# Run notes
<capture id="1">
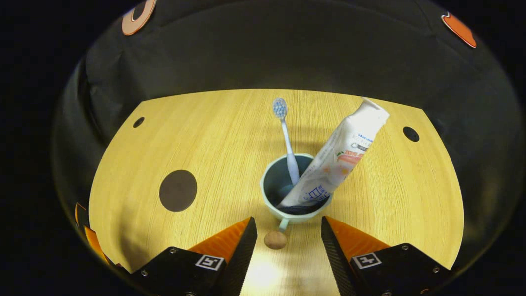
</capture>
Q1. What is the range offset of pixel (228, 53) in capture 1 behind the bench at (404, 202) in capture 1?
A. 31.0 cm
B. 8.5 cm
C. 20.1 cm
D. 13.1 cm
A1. D.

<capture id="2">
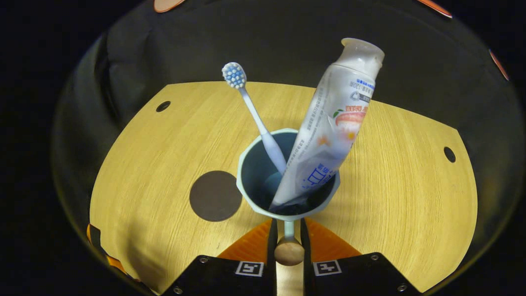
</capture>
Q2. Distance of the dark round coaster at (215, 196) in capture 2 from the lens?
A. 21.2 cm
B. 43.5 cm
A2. A.

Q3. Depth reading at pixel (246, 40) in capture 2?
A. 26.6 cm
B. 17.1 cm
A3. A.

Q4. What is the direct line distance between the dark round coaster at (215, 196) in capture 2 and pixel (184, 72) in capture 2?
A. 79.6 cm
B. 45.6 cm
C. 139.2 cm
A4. B.

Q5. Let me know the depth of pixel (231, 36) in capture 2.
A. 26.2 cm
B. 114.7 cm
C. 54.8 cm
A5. A.

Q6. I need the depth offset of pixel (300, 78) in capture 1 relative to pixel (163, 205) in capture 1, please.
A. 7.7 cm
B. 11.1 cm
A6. B.

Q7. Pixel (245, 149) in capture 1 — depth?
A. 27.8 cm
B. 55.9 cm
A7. A.

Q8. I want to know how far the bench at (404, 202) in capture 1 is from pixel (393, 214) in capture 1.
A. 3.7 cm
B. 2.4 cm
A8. A.

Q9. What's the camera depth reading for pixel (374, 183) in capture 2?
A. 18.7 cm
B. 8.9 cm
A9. A.

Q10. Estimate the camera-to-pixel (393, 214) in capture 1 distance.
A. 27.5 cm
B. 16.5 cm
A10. B.

